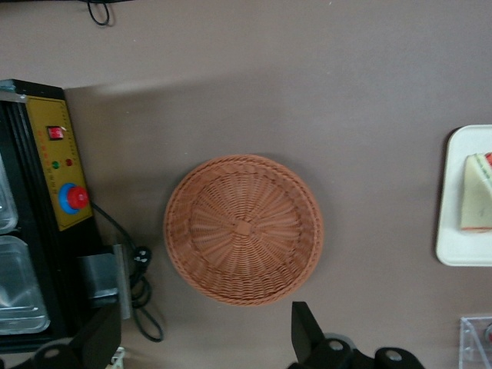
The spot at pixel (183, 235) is 1 inch above the work surface.
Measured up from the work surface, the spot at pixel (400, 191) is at 0 inches.
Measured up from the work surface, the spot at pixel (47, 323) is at 5 inches.
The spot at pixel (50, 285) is 5 inches above the work surface.
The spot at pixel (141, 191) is 0 inches above the work surface.
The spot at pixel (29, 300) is 4 inches above the work surface.
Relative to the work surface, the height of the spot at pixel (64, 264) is 5 inches.
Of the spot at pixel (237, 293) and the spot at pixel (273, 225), the spot at pixel (237, 293) is higher.
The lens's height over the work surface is 22 inches.
